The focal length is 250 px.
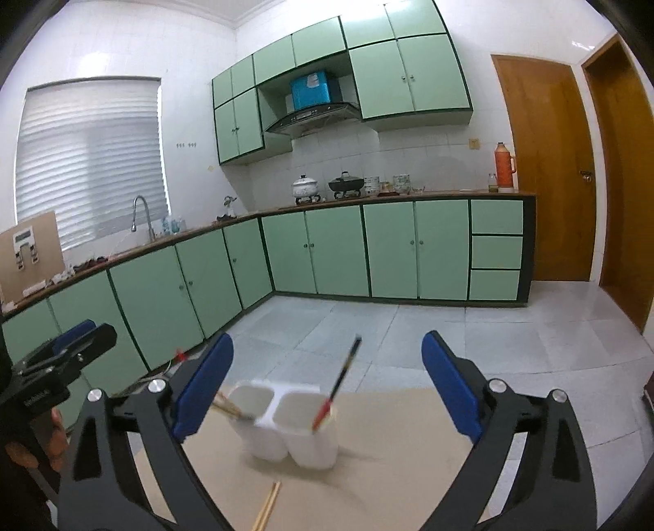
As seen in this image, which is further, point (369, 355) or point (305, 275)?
point (305, 275)

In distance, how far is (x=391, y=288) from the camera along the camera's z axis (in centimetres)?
178.6

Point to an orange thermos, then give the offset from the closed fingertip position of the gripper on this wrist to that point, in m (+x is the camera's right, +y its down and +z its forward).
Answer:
(505, 168), offset (1.180, -0.700, 1.144)

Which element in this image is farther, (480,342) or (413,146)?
(413,146)

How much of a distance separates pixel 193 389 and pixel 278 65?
2.385 meters

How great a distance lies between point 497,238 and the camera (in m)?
1.315

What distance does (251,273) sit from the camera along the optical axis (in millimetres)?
2039

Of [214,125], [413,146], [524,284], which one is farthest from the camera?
[214,125]

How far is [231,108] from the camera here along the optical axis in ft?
6.446

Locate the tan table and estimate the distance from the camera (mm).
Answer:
[388,470], 262 mm

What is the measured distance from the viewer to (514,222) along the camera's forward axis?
48.32 inches

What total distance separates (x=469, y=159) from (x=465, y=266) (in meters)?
0.909

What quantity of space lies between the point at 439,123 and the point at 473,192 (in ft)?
2.340

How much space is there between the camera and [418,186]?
193.7 centimetres

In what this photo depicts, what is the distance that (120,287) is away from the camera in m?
1.052

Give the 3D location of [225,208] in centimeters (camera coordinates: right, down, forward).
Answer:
(-104.4, -59.3, 233.9)

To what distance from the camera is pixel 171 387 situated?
72mm

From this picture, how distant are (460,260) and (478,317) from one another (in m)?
0.397

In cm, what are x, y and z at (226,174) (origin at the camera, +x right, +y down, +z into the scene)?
(-108.2, -97.8, 236.6)
